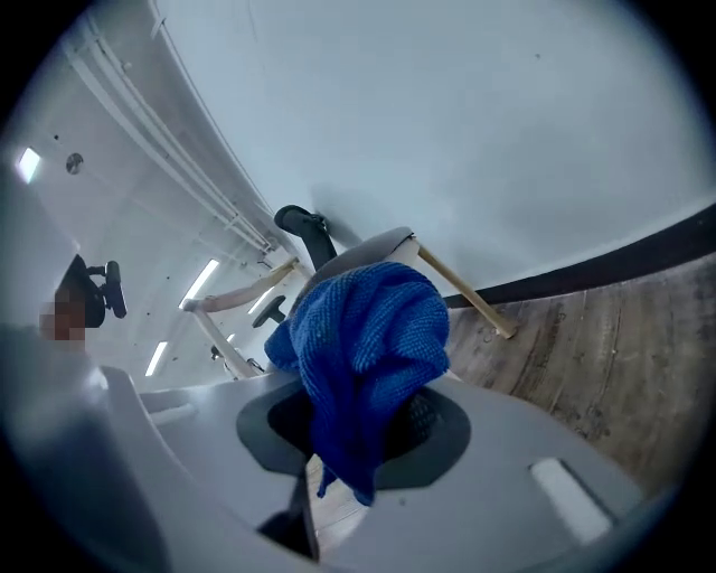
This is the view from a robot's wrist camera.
Range to the thin leg at (471, 297), in mm? Digits only.
=> 376
distance from camera to the spot at (273, 279), in mm? Digits only.
=> 525
At what distance from the camera does the spot at (473, 155) appear, in mm? Digits only.
=> 232
What is the distance between the camera and the spot at (317, 166), in mm? Digits only.
=> 607
For this image, is the camera closer to the spot at (408, 182) or not, when compared with the spot at (266, 312)? Reply YES or NO.
=> YES
What's the length of the vector from the spot at (408, 182) to the thin leg at (471, 297), in mm? Digits only.
=> 337
Need the farther of the spot at (395, 151) and the spot at (270, 150) from the camera.
=> spot at (270, 150)
I'd like to know the distance between the spot at (317, 166) and the spot at (266, 312). [mm] Digits only.
=> 712
